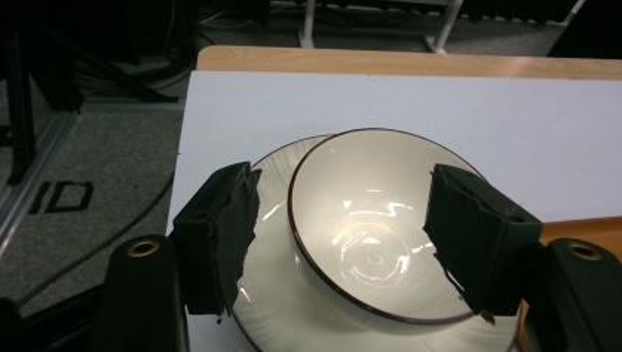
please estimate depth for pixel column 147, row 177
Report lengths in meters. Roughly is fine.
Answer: 1.00 meters
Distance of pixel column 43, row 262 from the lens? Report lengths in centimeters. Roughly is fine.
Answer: 80 centimeters
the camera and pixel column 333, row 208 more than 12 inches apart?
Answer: No
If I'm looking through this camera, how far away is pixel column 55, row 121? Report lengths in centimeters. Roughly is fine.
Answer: 111 centimeters
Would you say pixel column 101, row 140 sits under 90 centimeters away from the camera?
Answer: No
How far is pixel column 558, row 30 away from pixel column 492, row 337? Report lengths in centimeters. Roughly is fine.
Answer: 294 centimeters
